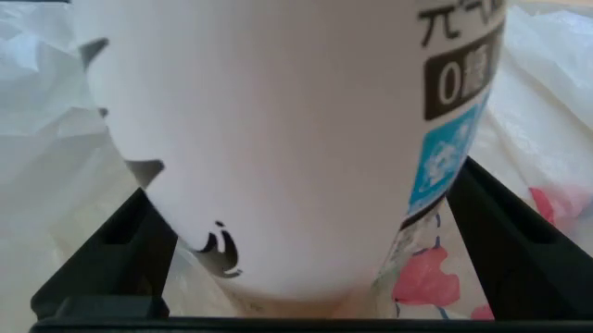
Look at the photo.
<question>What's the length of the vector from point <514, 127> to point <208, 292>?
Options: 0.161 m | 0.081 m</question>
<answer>0.161 m</answer>
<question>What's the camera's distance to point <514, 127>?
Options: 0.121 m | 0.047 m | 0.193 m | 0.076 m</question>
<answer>0.121 m</answer>
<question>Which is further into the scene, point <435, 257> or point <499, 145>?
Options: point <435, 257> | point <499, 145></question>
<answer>point <435, 257></answer>
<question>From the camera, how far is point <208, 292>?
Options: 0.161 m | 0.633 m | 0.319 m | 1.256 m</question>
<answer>0.161 m</answer>
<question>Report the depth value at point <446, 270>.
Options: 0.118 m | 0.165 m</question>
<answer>0.165 m</answer>
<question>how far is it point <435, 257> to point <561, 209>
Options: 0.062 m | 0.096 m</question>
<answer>0.062 m</answer>
